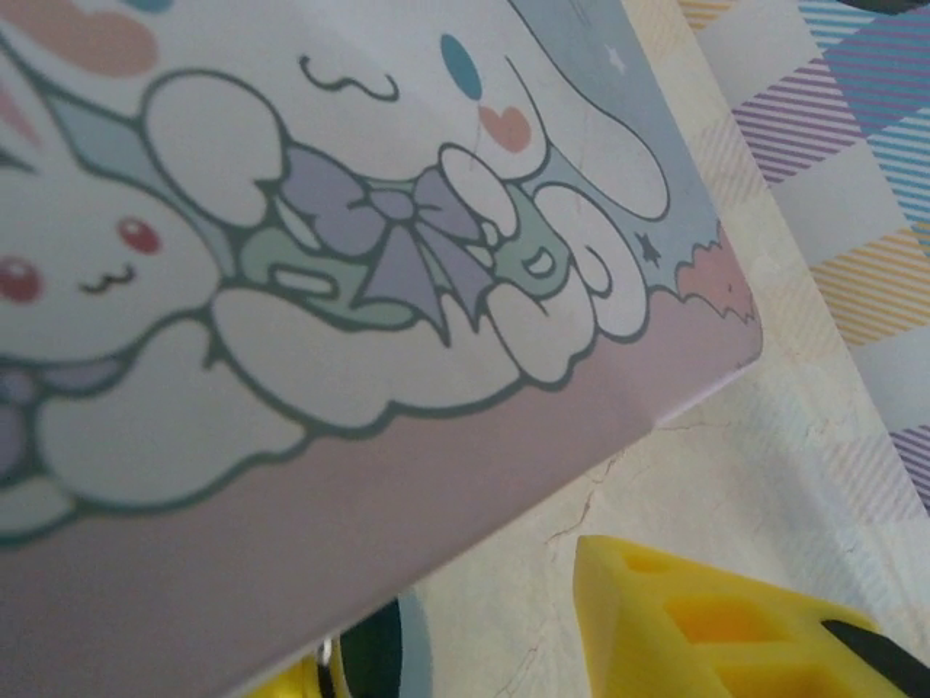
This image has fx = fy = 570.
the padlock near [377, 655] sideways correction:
0.6 inches left
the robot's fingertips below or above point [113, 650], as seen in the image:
Above
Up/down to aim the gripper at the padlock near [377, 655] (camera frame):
Down
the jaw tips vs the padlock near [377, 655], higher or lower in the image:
Higher
